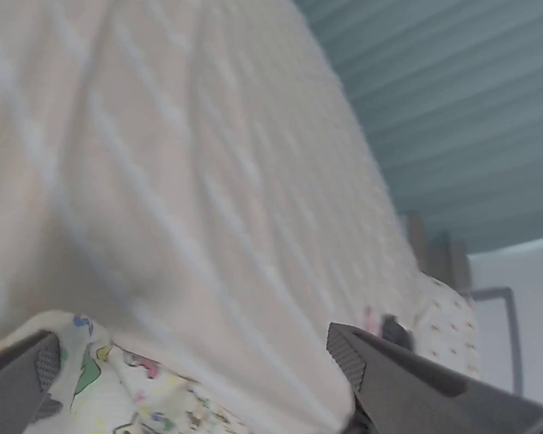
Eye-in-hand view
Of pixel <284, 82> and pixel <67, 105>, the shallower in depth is pixel <67, 105>.
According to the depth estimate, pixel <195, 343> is 25 cm from the camera.
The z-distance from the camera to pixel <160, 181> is 25 cm.
